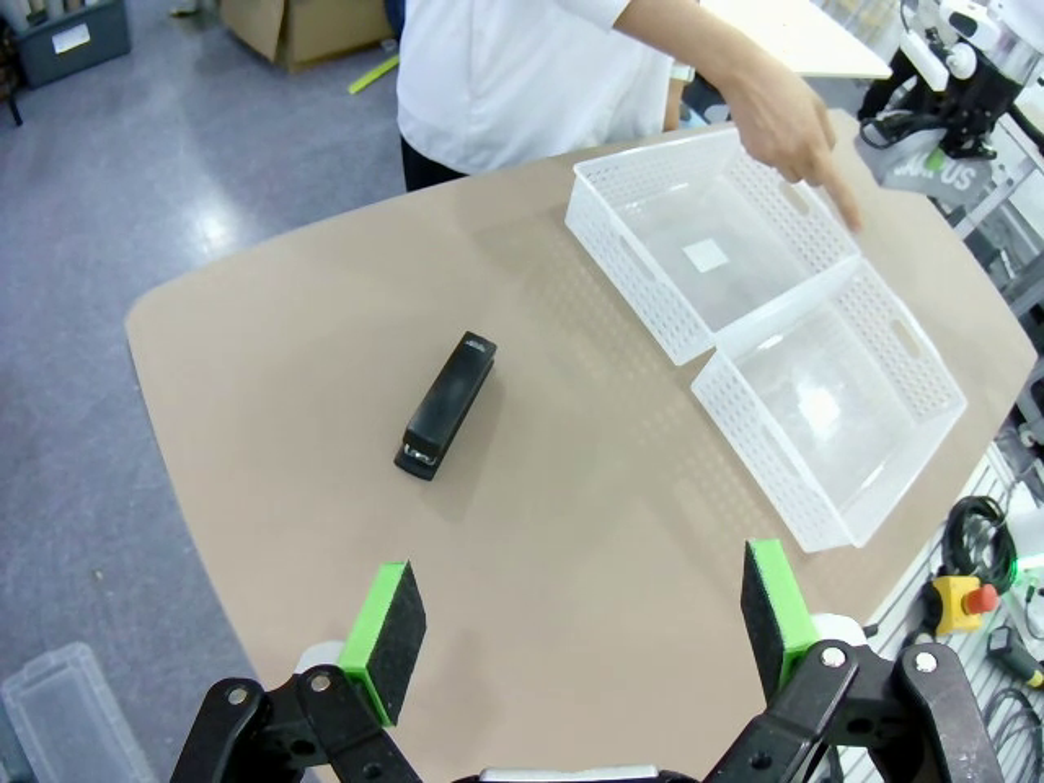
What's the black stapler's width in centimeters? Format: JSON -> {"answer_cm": 3.2}
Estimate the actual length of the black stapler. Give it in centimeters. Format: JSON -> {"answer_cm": 11.9}
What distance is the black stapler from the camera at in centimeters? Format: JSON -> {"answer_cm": 42.0}
